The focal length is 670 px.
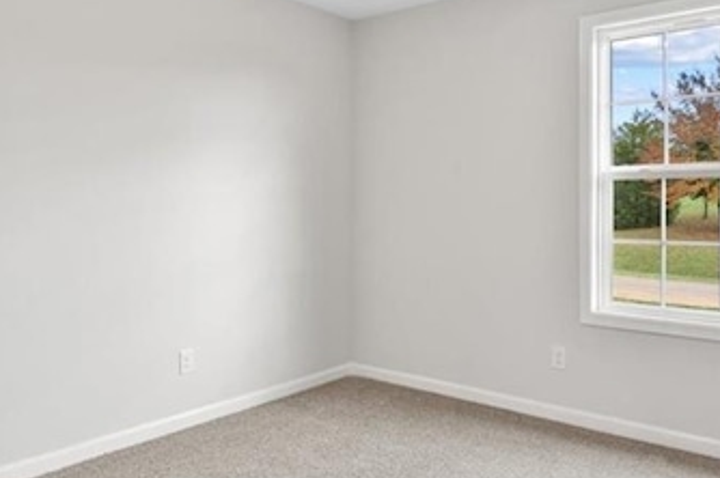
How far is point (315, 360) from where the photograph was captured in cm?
438

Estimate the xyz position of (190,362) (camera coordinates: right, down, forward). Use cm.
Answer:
(-90, 66, 356)

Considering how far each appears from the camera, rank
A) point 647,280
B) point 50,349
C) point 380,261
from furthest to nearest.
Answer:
point 380,261
point 647,280
point 50,349

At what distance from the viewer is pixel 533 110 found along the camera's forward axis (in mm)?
3753

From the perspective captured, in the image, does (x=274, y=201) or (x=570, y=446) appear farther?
(x=274, y=201)

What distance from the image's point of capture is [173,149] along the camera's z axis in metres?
3.44

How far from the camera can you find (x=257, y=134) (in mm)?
3914

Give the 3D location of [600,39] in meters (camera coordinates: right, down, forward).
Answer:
(1.26, -1.06, 3.55)

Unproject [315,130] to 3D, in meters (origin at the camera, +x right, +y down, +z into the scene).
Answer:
(-0.29, -0.71, 4.31)

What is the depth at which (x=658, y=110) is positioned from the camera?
3443 millimetres

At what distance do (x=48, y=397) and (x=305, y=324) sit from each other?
66.7 inches

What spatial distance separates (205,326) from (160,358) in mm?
321

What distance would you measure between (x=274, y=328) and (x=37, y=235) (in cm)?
159

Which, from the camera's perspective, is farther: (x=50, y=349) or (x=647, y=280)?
(x=647, y=280)

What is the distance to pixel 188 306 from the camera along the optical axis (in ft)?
11.6

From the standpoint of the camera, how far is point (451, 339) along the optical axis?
4148 millimetres

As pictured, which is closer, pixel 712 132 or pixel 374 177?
pixel 712 132

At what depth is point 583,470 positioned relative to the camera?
3037mm

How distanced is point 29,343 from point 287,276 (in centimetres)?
163

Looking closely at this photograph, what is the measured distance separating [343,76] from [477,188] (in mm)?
1251

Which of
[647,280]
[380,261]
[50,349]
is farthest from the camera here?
[380,261]

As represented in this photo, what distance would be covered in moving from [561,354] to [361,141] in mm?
1896

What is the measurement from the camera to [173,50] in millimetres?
3414
